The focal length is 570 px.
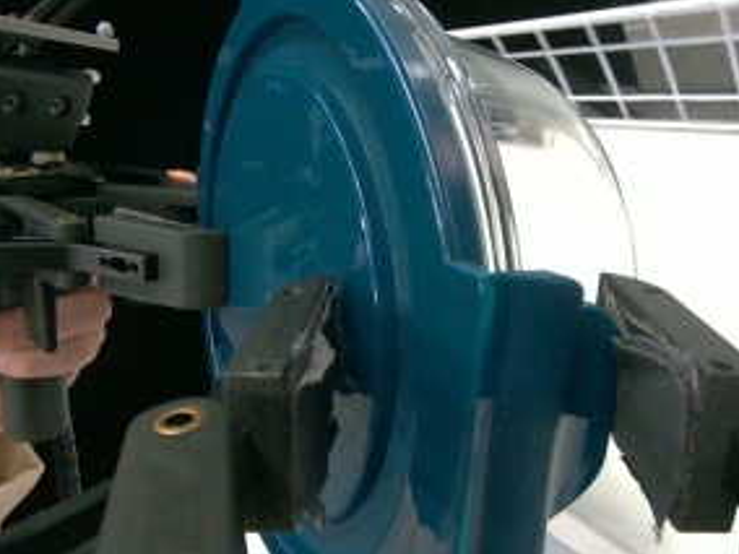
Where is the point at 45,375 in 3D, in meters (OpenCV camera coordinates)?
(-0.146, 0.045, 0.269)

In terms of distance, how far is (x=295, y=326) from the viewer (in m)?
0.08

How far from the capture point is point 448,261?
0.250ft

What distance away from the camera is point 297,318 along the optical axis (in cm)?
8.5

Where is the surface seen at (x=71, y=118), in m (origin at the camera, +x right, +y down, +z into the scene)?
(-0.128, -0.068, 0.256)

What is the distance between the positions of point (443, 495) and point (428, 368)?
0.059ft

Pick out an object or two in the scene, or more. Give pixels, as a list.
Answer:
- lid (297,170)

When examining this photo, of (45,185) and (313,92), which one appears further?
(45,185)

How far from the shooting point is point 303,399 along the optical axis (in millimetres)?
74

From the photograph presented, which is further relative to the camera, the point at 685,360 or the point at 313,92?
the point at 313,92

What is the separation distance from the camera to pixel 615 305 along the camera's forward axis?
89mm

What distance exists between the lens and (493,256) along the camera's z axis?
3.10 inches

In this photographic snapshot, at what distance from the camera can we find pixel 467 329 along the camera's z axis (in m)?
0.07

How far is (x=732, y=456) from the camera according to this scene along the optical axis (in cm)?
6.4

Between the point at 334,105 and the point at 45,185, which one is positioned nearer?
the point at 334,105

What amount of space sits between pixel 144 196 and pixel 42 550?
0.19 meters

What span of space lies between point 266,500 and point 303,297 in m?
0.03

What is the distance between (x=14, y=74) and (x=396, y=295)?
0.21 m
